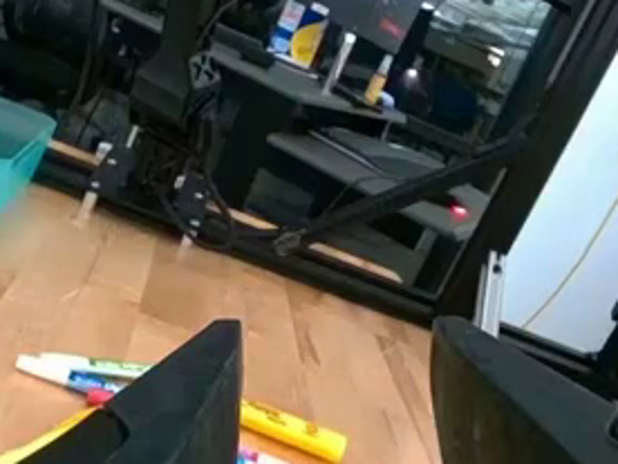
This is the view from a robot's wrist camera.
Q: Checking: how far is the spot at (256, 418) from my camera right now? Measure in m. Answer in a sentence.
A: The depth is 0.475 metres.
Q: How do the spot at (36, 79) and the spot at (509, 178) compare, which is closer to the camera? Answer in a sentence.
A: The spot at (509, 178) is in front.
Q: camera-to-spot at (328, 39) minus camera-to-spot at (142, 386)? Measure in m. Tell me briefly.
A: 1.371 metres farther.
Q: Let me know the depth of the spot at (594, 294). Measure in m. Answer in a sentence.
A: It's roughly 0.874 metres from the lens.
